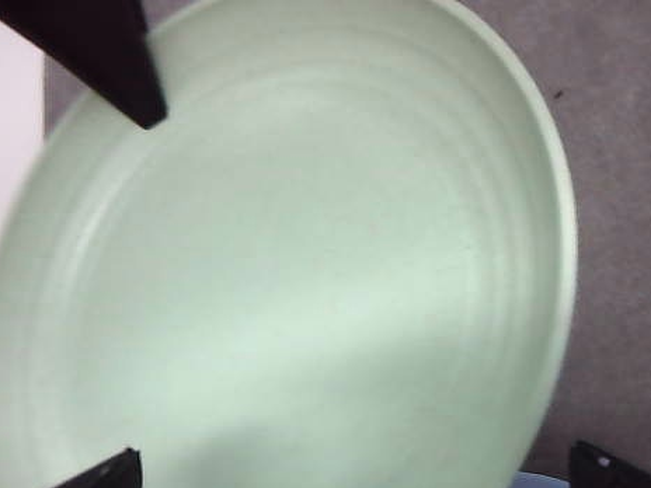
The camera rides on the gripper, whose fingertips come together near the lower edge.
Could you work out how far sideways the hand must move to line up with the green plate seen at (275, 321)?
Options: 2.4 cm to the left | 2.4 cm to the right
2.4 cm to the left
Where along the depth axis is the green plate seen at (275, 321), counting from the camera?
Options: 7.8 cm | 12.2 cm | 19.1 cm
19.1 cm
